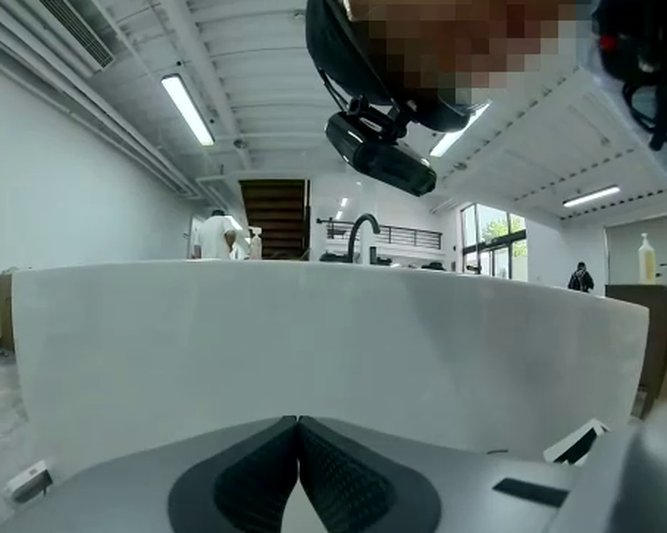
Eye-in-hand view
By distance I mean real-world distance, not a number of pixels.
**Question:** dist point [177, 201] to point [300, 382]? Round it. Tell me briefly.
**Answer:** roughly 5.0 metres

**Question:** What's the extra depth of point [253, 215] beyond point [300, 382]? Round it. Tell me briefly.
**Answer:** Point [253, 215] is farther by 4.5 metres.

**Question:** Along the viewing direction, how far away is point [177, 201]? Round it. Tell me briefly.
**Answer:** It's 3.9 metres away.

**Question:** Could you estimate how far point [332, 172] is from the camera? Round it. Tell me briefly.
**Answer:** It's 3.9 metres away.

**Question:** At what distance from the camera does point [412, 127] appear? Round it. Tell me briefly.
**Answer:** About 2.9 metres.

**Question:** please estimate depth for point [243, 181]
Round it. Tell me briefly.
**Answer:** It's about 4.1 metres away.

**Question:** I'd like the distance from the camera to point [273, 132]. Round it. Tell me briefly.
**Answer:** It's roughly 2.8 metres from the lens.

